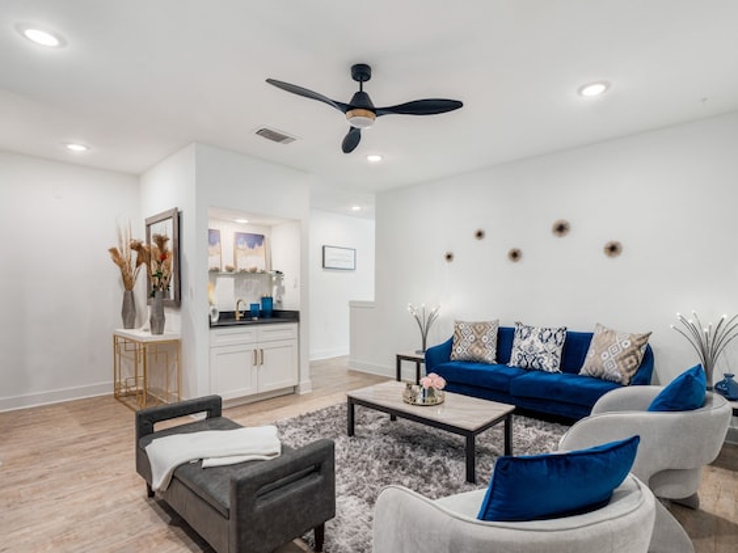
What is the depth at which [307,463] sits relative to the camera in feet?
6.36

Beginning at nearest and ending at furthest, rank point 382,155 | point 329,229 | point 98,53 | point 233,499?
1. point 233,499
2. point 98,53
3. point 382,155
4. point 329,229

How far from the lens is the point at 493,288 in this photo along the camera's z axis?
479 centimetres

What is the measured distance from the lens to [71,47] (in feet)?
8.36

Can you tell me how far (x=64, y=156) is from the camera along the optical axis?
465cm

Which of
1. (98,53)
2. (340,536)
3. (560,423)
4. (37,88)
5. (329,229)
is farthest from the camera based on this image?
(329,229)

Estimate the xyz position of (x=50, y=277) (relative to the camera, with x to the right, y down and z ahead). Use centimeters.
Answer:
(-354, 1, 476)

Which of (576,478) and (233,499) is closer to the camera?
(576,478)

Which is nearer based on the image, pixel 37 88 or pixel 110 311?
pixel 37 88

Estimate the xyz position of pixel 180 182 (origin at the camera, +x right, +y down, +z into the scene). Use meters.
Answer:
(-1.98, -0.99, 4.43)

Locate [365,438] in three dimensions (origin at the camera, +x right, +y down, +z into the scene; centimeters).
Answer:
(-3, 133, 337)

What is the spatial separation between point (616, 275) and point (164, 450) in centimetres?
394

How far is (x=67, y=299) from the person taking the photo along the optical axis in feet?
16.0

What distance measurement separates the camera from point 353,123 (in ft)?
8.78

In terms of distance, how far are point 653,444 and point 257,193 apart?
415 cm

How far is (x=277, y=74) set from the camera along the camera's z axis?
2.80 metres

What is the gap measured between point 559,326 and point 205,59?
3.91m

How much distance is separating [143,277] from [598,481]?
17.7 ft

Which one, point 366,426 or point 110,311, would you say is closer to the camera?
point 366,426

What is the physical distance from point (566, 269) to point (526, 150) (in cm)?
132

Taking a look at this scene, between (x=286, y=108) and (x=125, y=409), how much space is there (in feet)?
11.6

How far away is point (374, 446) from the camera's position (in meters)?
3.21

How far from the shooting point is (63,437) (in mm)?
3667
